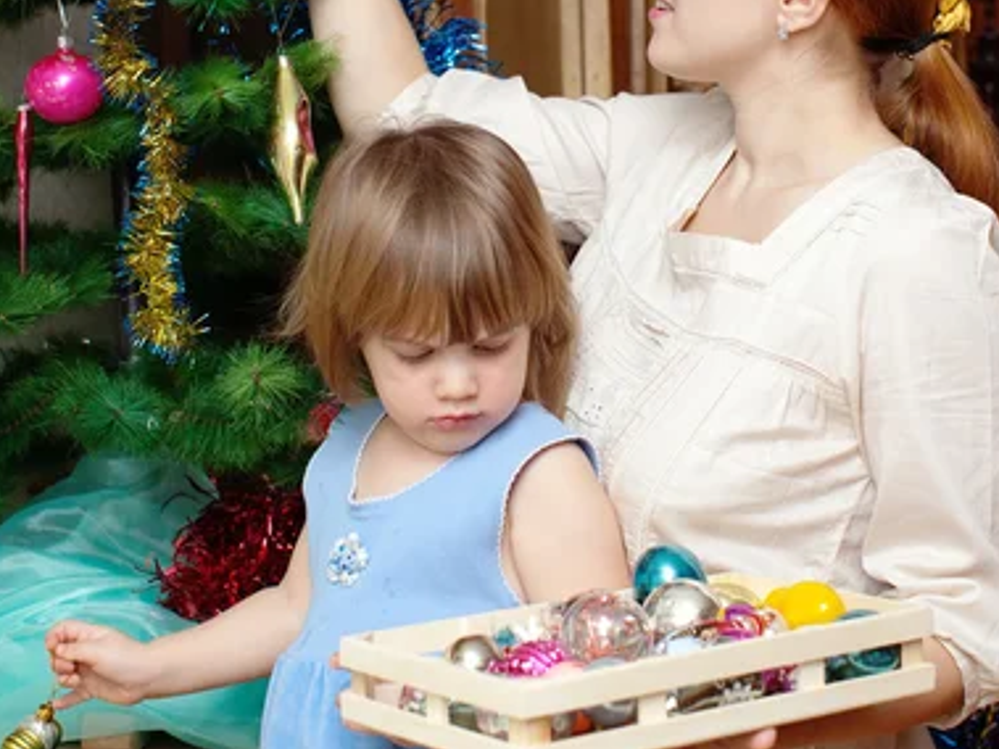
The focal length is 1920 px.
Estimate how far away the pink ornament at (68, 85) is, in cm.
175.3
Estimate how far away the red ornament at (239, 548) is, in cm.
187.0
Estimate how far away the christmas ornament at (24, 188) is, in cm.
176.6
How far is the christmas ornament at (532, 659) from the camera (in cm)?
124.4
